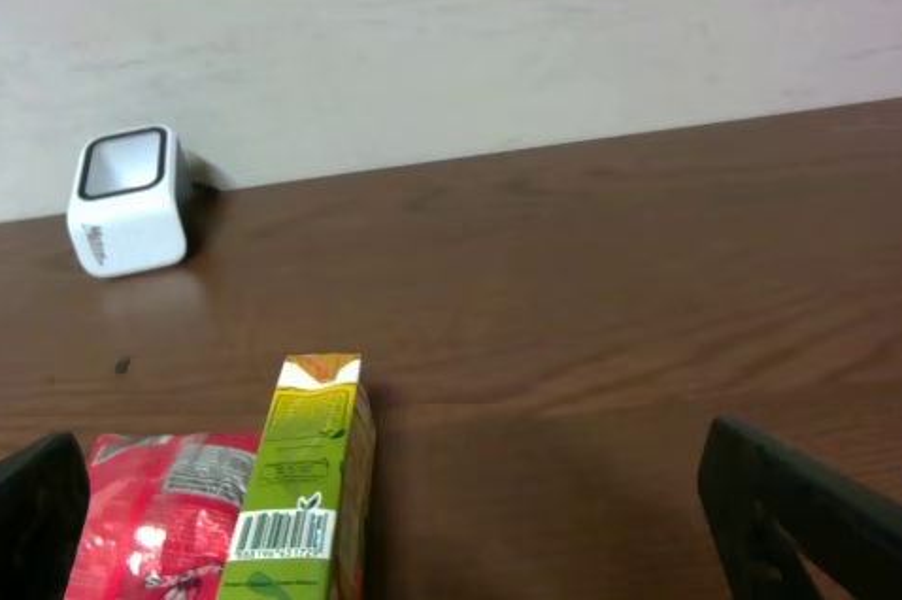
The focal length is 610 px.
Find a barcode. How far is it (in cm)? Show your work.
Pixel: (280, 534)
Opposite edges: (236, 535), (332, 533)
Span in pixels = √((332 - 236)² + (535 - 533)²) = 96 px
Physical span ≈ 3.5 cm
Depth = focal length · physical span / span in pixels = 610 · 3.5 / 96 = 22.2 cm
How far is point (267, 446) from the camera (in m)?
0.252
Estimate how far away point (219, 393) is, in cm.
37.0
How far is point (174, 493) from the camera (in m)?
0.259
